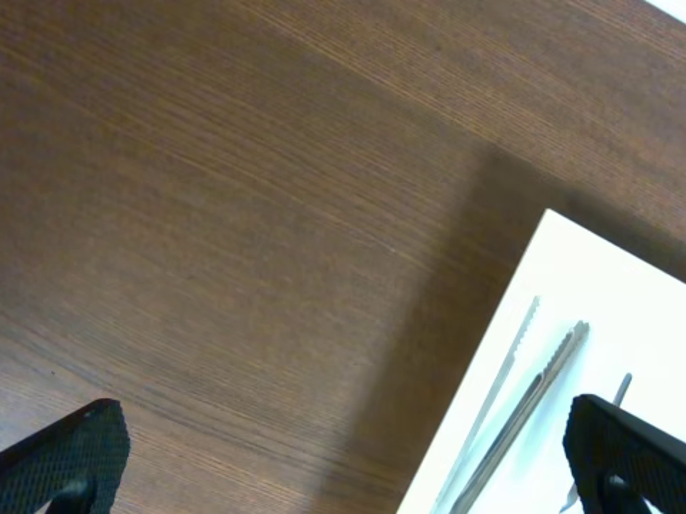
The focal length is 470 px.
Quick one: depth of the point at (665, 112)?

Approx. 13.5 in

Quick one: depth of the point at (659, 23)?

Approx. 13.4 in

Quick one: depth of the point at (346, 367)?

Approx. 12.7 in

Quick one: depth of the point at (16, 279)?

Approx. 11.9 in

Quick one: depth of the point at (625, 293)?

Approx. 11.6 in

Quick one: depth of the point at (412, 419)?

Approx. 12.9 in

